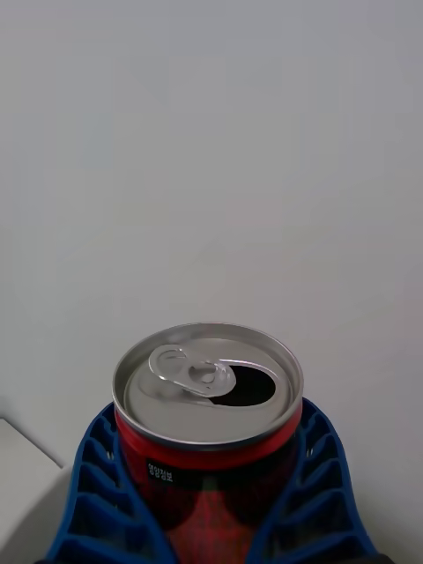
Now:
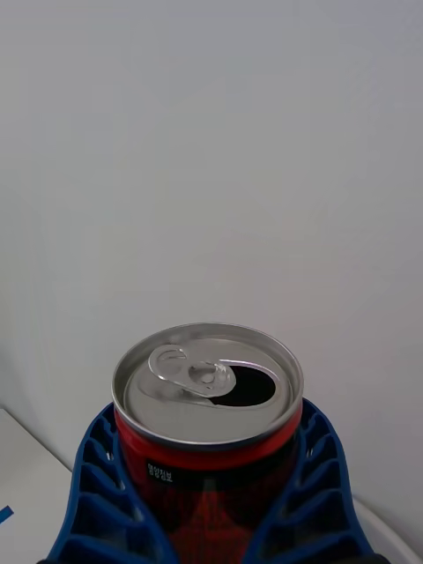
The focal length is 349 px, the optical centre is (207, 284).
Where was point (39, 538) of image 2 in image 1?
[13, 513]
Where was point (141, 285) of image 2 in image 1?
[108, 269]
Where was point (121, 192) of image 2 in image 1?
[88, 181]
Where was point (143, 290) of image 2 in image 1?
[110, 274]
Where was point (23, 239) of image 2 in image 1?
out of view
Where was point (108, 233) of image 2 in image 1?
[77, 219]
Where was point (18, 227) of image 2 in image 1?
out of view
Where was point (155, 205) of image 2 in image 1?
[120, 194]
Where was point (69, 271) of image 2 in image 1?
[40, 257]
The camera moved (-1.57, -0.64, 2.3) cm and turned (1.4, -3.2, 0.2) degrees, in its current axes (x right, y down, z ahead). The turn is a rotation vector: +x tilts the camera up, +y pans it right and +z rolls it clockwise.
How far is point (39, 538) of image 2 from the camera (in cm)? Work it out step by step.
Match in image 1: (13, 513)
Lens distortion: too large to triangulate
Depth by eye ≈ 40.8 cm
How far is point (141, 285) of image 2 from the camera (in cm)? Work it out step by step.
Match in image 1: (108, 269)
Lens distortion: small
Corrected for the turn = (108, 269) rotated by (-1.4, 3.2, -0.2) degrees = (129, 278)
Parallax in x = 129 − 141 = -12 px
Pixels from centre = 129 − 207 = -78 px
Depth = (focal length × move right − pixels from centre × move ahead) ÷ parallax = (349 × (-1.57) − (-78) × 2.3) ÷ (-12) = (-547.93 − (-179.4)) ÷ (-12) = -368.53 ÷ (-12) = 30.7 cm
